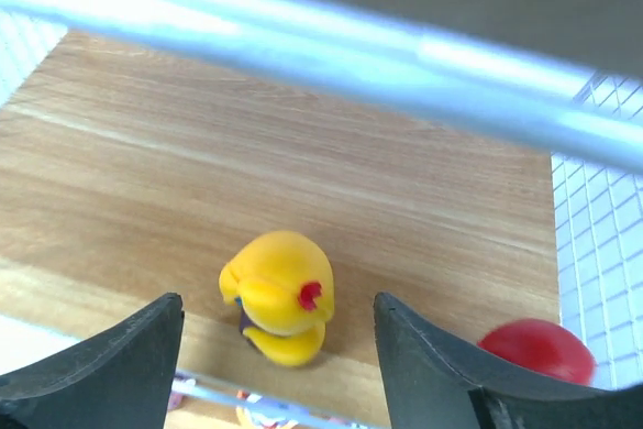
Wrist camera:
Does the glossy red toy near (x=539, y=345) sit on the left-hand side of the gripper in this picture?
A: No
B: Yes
A: No
